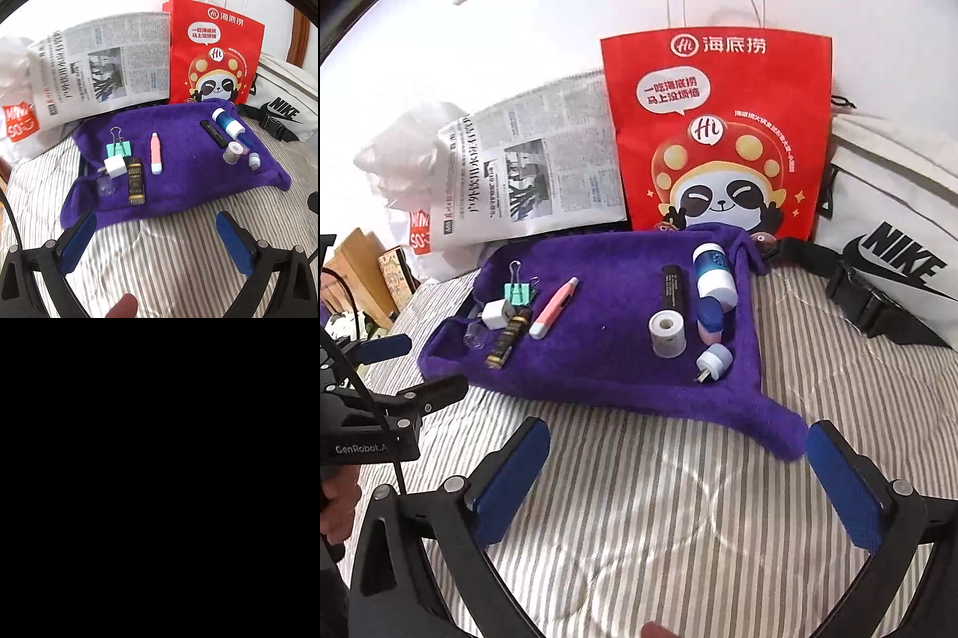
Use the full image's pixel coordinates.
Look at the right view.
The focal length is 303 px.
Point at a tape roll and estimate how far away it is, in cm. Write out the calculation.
Pixel: (668, 334)
Edges: (664, 309), (670, 358)
Size in pixels = sqrt((670 - 664)^2 + (358 - 309)^2) = 49 px
True size: about 4.2 cm
Distance from the camera = focal length * true size / size in pixels = 303 * 4.2 / 49 = 26.0 cm
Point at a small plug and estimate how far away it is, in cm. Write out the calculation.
Pixel: (714, 363)
Edges: (697, 379), (727, 349)
Size in pixels = sqrt((727 - 697)^2 + (379 - 349)^2) = 42 px
True size: about 3.3 cm
Distance from the camera = focal length * true size / size in pixels = 303 * 3.3 / 42 = 23.8 cm
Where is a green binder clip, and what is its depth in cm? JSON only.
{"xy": [520, 291], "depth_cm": 32.2}
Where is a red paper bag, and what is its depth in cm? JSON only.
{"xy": [716, 132], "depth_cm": 26.0}
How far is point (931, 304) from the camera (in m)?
0.232
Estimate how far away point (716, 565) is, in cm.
15.6
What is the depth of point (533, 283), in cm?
35.5
